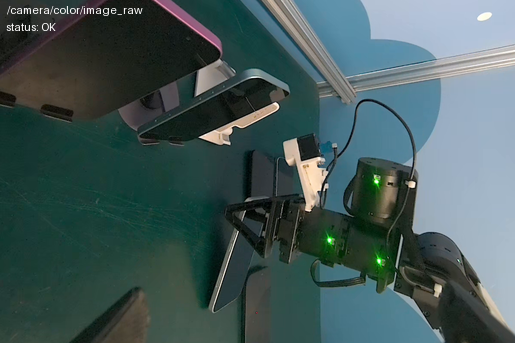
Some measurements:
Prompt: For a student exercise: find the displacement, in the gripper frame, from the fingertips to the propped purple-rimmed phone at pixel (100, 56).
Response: 4.3 inches to the left, 2.0 inches up, 4.3 inches forward

